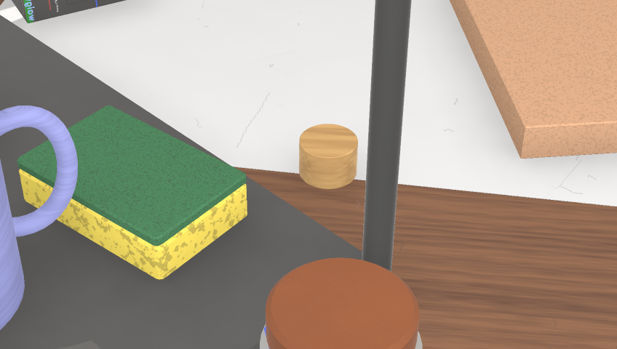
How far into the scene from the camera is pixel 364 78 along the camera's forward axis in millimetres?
722

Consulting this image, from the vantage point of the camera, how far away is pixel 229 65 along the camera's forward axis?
2.405 feet

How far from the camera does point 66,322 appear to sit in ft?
1.698

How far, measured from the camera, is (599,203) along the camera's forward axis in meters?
0.619

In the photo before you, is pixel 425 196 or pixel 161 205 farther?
pixel 425 196

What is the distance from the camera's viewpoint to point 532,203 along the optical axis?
0.619 m

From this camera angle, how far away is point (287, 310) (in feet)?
1.282

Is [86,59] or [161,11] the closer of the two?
[86,59]

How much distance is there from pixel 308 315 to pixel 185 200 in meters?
0.172

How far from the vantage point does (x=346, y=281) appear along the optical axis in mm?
403

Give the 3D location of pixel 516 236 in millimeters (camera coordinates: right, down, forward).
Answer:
(113, 34, 596)

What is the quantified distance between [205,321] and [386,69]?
14.9 cm

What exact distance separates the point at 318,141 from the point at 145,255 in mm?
138

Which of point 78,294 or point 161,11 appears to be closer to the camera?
point 78,294

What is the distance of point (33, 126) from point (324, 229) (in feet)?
0.527

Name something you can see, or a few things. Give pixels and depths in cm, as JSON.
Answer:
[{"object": "cylinder", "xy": [328, 155], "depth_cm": 61.5}]

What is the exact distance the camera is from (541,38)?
2.357 ft

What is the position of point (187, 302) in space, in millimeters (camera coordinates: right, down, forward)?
(-59, 62, 529)
